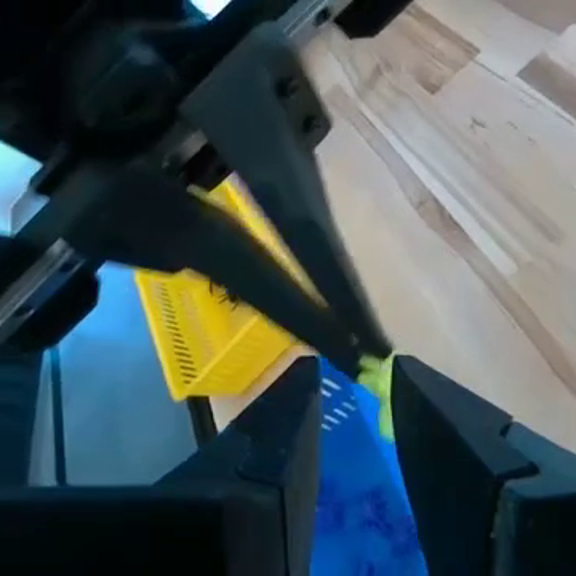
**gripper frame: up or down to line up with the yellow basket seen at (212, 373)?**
down

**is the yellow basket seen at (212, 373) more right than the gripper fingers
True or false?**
false

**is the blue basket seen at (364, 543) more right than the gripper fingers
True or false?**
true

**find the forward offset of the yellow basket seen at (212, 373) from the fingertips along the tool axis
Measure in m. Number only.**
0.198

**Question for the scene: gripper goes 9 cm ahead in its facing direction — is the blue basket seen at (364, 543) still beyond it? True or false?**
true

